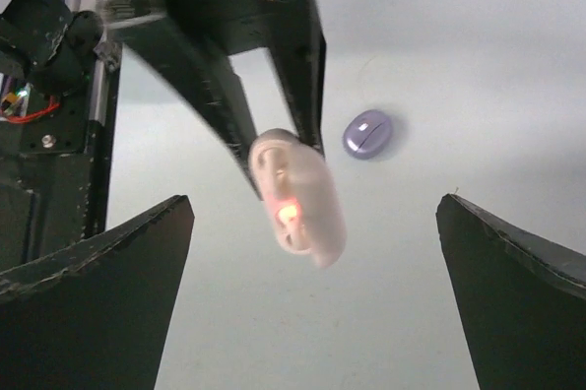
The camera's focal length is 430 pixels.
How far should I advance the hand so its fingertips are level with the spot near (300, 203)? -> 18 millimetres
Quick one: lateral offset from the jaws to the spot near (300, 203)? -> left: 6 millimetres
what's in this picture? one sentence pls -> Black robot jaws reach in from the top left holding a pale pinkish rounded object with a glowing spot, above a light surface with a small purple oval object on it, while two dark gripper fingers show at the sides.
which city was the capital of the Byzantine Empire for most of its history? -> Constantinople
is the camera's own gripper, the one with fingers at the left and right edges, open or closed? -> It's open, with its two fingers wide apart.
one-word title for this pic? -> Robotics
